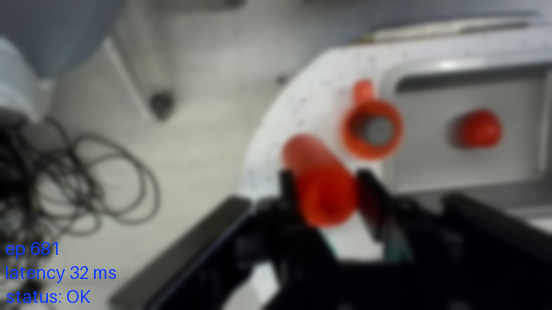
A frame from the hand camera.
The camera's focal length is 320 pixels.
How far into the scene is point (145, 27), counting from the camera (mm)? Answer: Approximately 840 mm
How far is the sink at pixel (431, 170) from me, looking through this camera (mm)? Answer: Approximately 409 mm
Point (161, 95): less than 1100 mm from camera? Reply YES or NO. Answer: YES
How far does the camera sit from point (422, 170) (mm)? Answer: Approximately 409 mm
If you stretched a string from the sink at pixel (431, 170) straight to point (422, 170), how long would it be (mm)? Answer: Approximately 13 mm
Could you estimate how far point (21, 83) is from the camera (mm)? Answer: Approximately 334 mm
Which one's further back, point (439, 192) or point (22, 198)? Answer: Point (22, 198)
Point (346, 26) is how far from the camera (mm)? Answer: Approximately 838 mm
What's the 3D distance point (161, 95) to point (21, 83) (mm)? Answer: Approximately 527 mm
